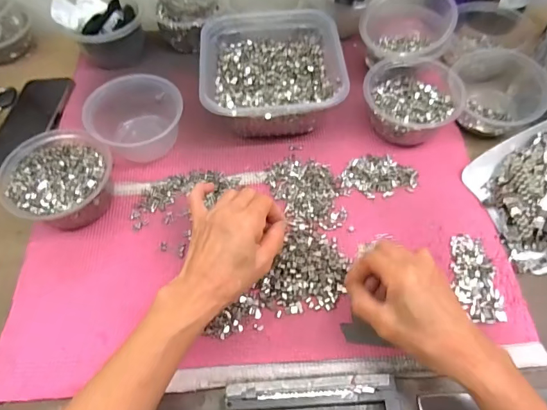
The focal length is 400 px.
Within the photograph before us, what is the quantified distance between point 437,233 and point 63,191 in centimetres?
40.6

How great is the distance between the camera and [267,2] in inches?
23.28

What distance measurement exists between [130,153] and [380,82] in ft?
1.084

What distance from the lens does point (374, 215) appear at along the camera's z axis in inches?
17.76

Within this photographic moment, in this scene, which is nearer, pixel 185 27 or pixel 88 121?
pixel 88 121

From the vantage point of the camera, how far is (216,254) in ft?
1.111

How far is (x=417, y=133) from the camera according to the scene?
466 millimetres

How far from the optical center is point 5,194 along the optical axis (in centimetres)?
41.3

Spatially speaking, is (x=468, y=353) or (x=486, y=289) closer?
(x=468, y=353)

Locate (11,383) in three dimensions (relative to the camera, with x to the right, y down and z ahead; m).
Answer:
(-0.243, 0.166, 0.369)

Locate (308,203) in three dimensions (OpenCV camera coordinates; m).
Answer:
(0.041, -0.002, 0.457)

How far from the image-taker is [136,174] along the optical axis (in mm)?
493

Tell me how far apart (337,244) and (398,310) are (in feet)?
0.436

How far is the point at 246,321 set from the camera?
0.395 m

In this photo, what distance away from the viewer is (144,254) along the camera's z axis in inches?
17.25

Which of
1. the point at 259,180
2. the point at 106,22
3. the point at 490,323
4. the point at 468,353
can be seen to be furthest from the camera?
the point at 106,22

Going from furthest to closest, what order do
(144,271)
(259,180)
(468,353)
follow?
(259,180), (144,271), (468,353)

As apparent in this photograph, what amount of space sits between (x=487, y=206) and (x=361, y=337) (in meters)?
0.218

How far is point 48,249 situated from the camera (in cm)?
43.9

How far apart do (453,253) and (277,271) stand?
19.1cm

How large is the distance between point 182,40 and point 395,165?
1.176ft

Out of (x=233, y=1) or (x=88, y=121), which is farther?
(x=233, y=1)

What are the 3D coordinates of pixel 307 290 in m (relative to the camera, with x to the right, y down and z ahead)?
(0.035, 0.088, 0.404)
